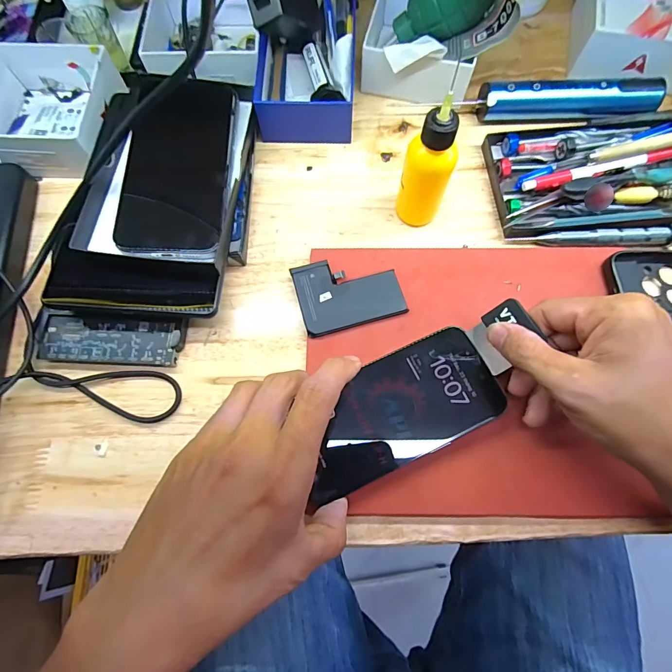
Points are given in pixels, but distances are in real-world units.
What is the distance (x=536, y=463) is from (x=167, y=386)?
0.847ft

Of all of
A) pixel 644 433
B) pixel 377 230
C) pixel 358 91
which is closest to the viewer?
pixel 644 433

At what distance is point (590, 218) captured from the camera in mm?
317

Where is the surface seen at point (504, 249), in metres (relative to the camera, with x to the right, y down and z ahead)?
(0.134, -0.069, 0.310)

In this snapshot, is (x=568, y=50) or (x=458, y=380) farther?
(x=568, y=50)

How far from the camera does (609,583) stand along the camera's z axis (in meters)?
0.35

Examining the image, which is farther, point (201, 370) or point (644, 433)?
point (201, 370)

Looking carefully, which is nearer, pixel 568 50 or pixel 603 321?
pixel 603 321

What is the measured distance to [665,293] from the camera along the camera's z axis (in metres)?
0.30

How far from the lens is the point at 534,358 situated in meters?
0.22

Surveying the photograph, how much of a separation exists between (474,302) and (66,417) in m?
0.31

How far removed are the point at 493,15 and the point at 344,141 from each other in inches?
6.26

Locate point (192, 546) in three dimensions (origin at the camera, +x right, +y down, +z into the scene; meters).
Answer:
(-0.060, 0.087, 0.162)

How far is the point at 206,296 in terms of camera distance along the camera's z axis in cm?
28.6

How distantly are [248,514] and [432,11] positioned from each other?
0.40m

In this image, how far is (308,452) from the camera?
0.18 m

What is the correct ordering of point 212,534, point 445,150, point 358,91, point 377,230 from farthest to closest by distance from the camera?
point 358,91
point 377,230
point 445,150
point 212,534

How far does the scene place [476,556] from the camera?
0.40 meters

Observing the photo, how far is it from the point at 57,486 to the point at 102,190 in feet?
0.70

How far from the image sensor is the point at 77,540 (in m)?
0.25

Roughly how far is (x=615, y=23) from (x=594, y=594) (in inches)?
19.38

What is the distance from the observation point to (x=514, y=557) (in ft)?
1.22

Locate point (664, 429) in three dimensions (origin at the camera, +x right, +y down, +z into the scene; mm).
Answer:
(160, 45, 190)
